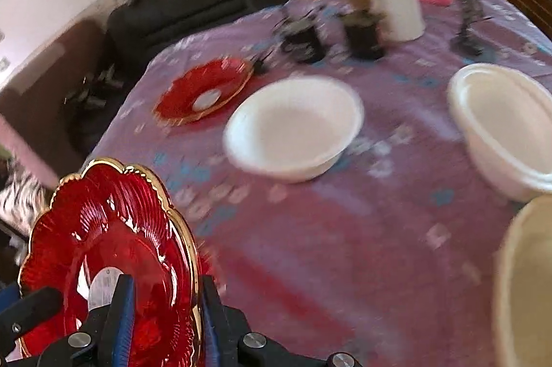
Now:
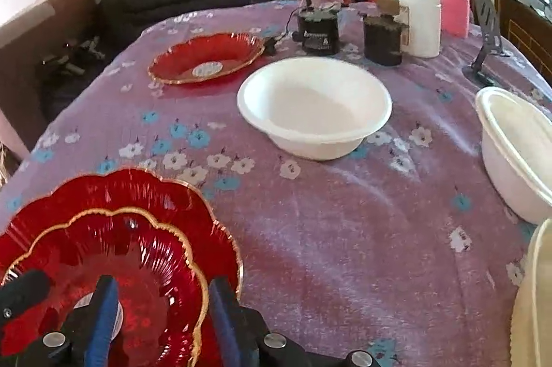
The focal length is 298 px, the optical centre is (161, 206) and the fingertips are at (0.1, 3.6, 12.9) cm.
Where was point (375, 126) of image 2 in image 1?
[349, 140]
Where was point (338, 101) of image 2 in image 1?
[319, 117]
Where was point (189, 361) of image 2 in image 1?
out of view
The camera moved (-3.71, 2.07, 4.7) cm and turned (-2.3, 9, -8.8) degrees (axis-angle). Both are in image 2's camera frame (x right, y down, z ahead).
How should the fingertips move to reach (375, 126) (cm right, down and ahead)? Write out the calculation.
Match in image 1: (349, 140)
Lens distortion: too large to triangulate
Estimated depth ≈ 16.4 cm
Right of the camera ≈ 15.1 cm
Down from the camera ≈ -5.6 cm
From the fingertips = (right, down, depth) − fingertips = (15.1, -5.6, 16.4) − (0.1, 3.6, 12.9) = (15.0, -9.2, 3.5) cm
Between the fingers? no
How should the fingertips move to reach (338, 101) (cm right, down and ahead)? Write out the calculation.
Match in image 1: (319, 117)
Lens distortion: too large to triangulate
Estimated depth ≈ 23.9 cm
Right of the camera ≈ 17.3 cm
Down from the camera ≈ -10.2 cm
From the fingertips = (right, down, depth) − fingertips = (17.3, -10.2, 23.9) − (0.1, 3.6, 12.9) = (17.2, -13.8, 11.0) cm
Between the fingers? no
